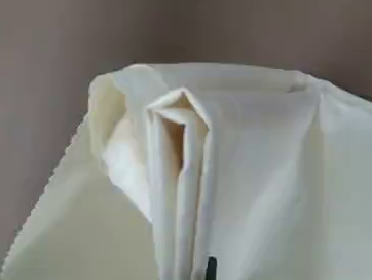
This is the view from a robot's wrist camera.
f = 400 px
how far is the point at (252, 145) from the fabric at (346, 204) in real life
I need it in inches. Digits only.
3.9
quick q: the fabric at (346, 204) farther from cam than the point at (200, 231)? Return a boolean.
true
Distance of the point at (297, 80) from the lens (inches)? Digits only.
10.7
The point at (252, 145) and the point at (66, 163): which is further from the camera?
point at (66, 163)
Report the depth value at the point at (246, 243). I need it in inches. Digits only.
9.2
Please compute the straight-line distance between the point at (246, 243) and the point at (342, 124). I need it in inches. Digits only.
4.1
